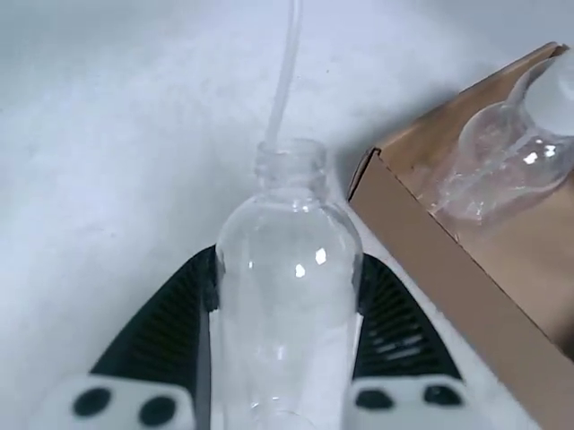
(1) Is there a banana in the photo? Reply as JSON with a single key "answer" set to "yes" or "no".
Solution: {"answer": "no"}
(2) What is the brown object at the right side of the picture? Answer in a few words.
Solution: An open cardboard box
(3) What's the camera's distance to the spot at pixel (422, 261)? Use a full sentence.
Solution: The distance from the camera to the spot at pixel (422, 261) comes out to 20.4 cm.
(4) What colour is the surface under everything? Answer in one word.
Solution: White
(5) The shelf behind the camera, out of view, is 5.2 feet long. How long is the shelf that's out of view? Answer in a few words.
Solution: 5.2 feet
